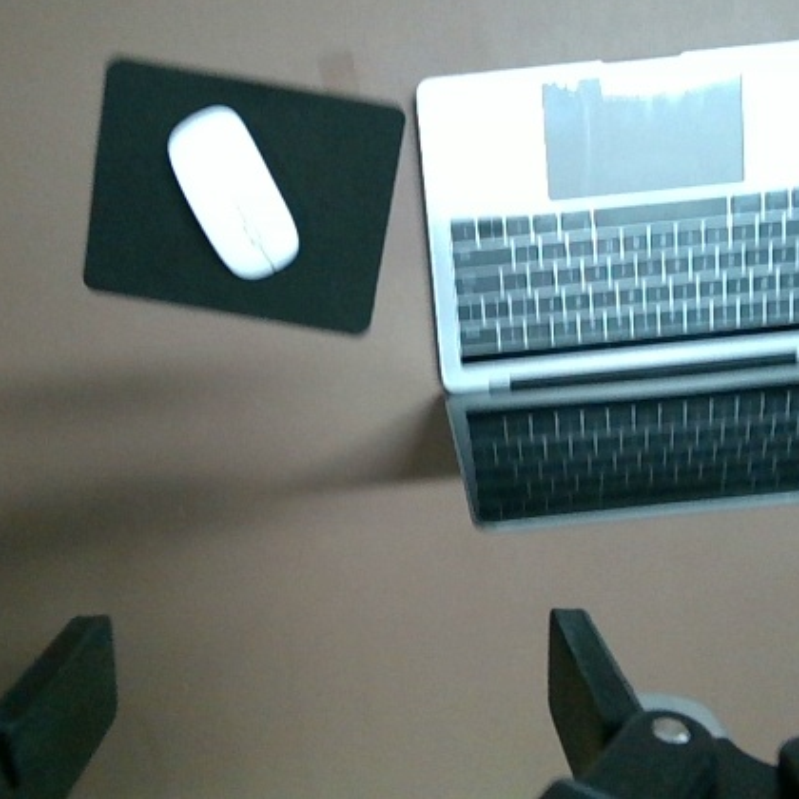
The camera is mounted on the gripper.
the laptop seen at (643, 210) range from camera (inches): 19.9
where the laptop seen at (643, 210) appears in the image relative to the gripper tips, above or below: above
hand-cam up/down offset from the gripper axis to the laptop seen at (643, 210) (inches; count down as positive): -5.1
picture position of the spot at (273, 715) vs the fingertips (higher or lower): lower
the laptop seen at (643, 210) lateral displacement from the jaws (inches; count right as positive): +7.5
